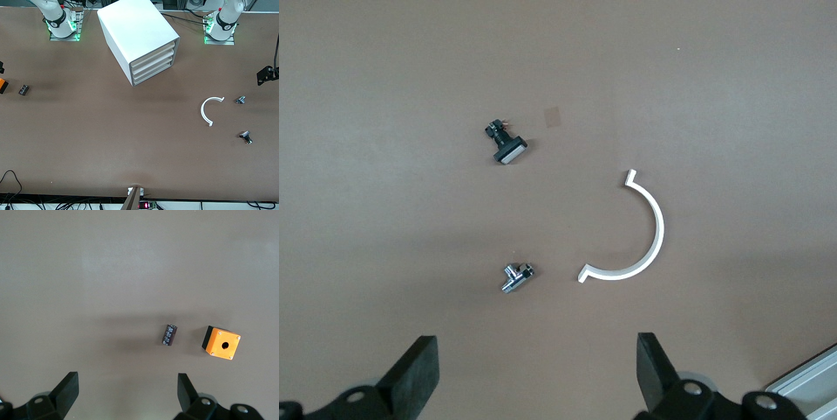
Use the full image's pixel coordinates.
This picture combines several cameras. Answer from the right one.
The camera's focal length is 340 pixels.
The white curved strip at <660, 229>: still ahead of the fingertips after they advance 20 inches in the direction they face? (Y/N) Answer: N
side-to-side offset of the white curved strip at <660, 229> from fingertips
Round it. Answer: 6 inches right
